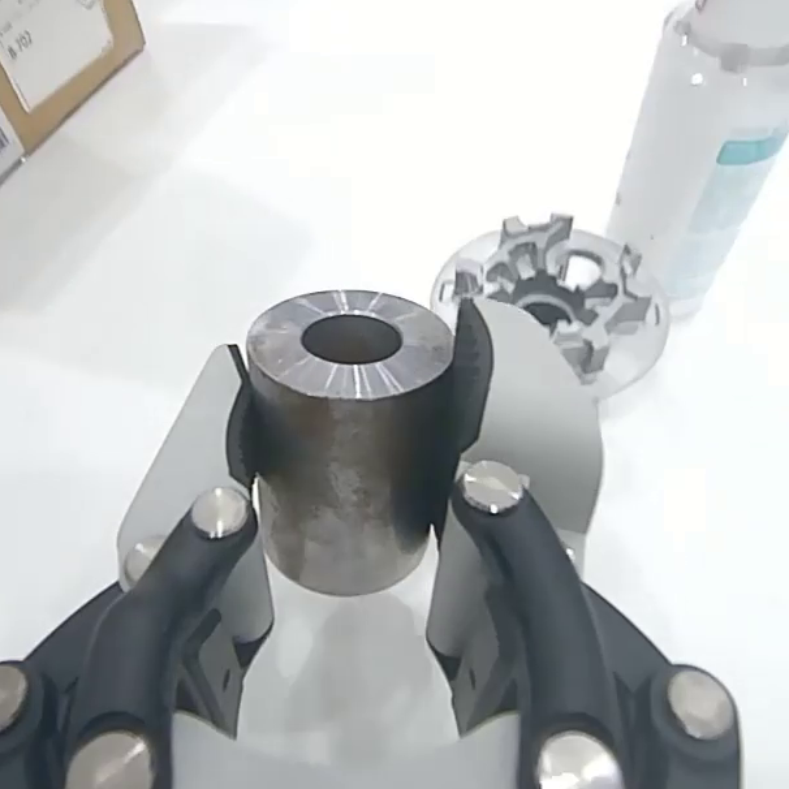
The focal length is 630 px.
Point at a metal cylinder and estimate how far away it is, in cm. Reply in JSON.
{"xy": [349, 373], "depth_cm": 10.5}
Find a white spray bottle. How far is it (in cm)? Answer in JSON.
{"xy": [737, 63], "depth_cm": 14.3}
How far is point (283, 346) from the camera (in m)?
0.111
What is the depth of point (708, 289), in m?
0.210
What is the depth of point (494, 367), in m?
0.099
